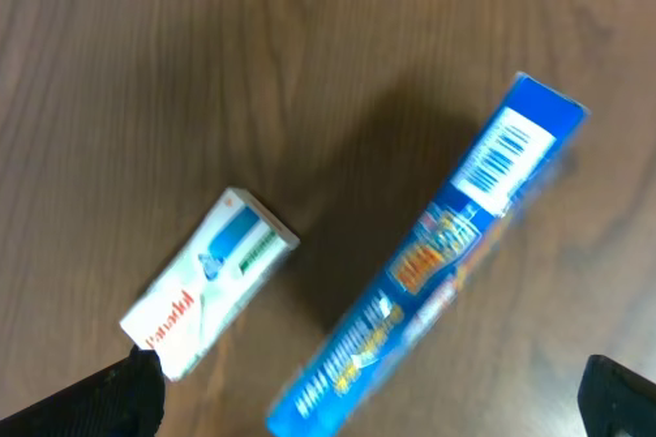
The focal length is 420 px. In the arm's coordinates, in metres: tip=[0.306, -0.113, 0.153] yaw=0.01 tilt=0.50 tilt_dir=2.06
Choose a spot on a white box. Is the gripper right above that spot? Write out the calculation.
White box: at (211, 281)
Spot straight below the gripper: (412, 331)
Error right in the picture ≈ -0.136 m
Error up in the picture ≈ 0.006 m
Picture right, in the arm's axes = (cos(yaw), sin(yaw)) = (cos(0.01), sin(0.01)) = (1.000, 0.010)
Picture up, in the arm's axes = (-sin(yaw), cos(yaw)) = (-0.010, 1.000)
Move = error right · picture right + error up · picture up = -0.136 · (1.000, 0.010) + 0.006 · (-0.010, 1.000) = (-0.136, 0.005) m
Target = tip + move = (0.306, -0.113) + (-0.136, 0.005) = (0.170, -0.108) m
Length of the move = √((-0.136)² + 0.005²) = 0.136 m
Lined up (within 0.02 m)? 0.136 ≥ 0.02, so no
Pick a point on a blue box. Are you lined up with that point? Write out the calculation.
Blue box: at (432, 269)
Spot straight below the gripper: (412, 331)
Error right in the picture ≈ 0.006 m
Error up in the picture ≈ 0.023 m
Picture right, in the arm's axes = (cos(yaw), sin(yaw)) = (cos(0.01), sin(0.01)) = (1.000, 0.010)
Picture up, in the arm's axes = (-sin(yaw), cos(yaw)) = (-0.010, 1.000)
Move = error right · picture right + error up · picture up = 0.006 · (1.000, 0.010) + 0.023 · (-0.010, 1.000) = (0.006, 0.023) m
Target = tip + move = (0.306, -0.113) + (0.006, 0.023) = (0.312, -0.090) m
Length of the move = √(0.006² + 0.023²) = 0.024 m
Lined up (within 0.02 m)? 0.024 ≥ 0.02, so no
